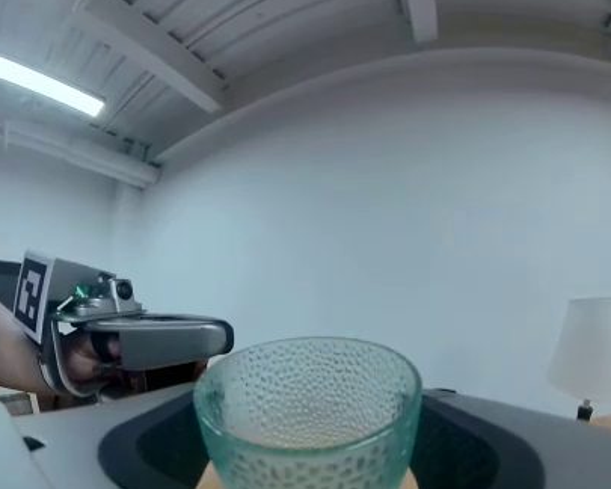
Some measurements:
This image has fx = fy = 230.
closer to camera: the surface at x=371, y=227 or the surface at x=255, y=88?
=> surface at x=371, y=227
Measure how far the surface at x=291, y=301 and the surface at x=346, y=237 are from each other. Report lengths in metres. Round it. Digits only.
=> 0.5
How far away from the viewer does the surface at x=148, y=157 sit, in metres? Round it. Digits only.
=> 2.3
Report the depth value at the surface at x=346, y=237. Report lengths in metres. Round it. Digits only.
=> 1.2
